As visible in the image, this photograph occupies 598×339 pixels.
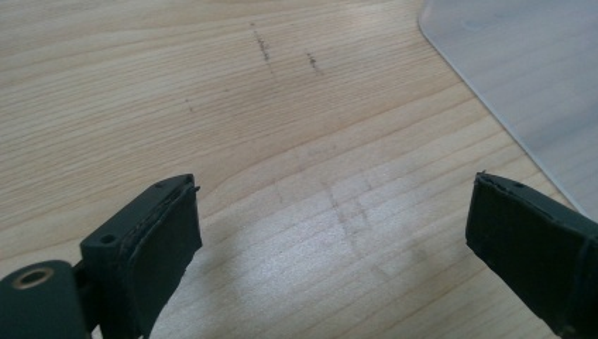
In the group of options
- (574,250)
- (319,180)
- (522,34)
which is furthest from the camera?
(522,34)

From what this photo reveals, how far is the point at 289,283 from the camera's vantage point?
107 millimetres

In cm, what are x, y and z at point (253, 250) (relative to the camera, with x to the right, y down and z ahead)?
(-1.6, 3.0, 11.2)

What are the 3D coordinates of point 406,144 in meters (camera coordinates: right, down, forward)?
(0.047, -0.010, 0.132)

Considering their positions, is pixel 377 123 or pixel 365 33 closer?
pixel 377 123

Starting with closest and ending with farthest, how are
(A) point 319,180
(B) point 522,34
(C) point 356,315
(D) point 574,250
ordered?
(D) point 574,250
(C) point 356,315
(A) point 319,180
(B) point 522,34

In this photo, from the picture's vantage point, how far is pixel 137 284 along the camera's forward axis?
2.42 inches

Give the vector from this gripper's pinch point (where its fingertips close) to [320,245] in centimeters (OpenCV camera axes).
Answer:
(-0.2, 2.2, 0.1)

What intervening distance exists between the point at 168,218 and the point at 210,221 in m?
0.04

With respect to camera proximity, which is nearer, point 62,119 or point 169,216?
point 169,216

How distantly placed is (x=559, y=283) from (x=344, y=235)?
0.206 ft

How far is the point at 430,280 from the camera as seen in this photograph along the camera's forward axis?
0.353 feet

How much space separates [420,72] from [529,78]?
2.05 inches

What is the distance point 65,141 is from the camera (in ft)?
0.43

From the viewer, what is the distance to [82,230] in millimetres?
115

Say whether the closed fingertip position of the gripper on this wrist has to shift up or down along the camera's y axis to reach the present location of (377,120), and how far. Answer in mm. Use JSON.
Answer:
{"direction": "up", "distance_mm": 28}

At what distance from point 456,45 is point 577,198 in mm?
88

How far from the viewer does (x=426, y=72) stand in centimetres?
14.9

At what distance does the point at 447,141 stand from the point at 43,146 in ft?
0.57

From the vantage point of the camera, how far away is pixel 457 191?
12.2 cm

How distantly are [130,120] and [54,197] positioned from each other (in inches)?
1.67

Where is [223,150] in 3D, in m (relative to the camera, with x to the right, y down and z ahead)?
(-0.032, -0.008, 0.130)

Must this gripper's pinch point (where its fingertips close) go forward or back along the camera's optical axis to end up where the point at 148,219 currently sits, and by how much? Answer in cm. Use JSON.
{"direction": "back", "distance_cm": 4.5}

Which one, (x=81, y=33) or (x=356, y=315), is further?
(x=81, y=33)

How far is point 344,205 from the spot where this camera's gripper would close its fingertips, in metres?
0.01

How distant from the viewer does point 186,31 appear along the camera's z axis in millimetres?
161

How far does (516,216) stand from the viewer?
0.07 metres
